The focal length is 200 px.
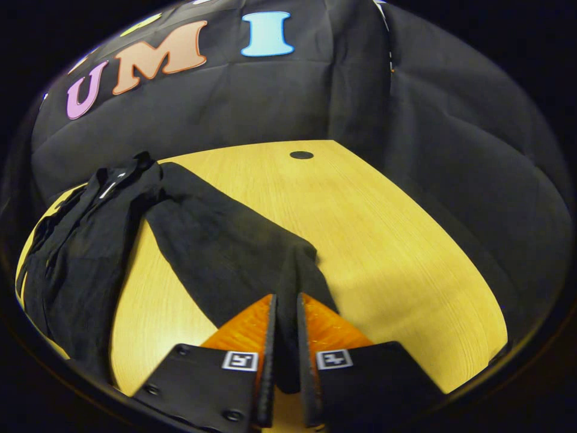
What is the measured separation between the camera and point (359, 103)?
553mm

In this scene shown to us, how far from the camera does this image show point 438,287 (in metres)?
0.150

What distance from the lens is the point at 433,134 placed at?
0.497m

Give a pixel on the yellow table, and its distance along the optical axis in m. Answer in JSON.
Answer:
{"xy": [382, 240], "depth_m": 0.211}

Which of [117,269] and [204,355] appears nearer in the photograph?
[204,355]

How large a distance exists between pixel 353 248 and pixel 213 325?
0.161 metres

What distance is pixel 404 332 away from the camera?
11.6cm

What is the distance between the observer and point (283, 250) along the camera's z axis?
0.605ft

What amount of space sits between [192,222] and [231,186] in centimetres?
12.0

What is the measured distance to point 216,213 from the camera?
0.238 metres

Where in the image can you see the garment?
[82,252]

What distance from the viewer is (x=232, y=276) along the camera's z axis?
0.544ft

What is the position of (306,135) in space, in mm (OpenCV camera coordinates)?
(62, -308, 607)

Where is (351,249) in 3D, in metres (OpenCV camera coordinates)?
(0.068, 0.039, 0.200)

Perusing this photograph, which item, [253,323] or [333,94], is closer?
[253,323]

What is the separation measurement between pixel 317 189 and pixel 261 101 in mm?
440

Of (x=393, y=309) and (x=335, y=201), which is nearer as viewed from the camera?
(x=393, y=309)

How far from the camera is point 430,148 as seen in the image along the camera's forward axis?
532 millimetres

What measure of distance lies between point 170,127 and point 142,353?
0.689 meters
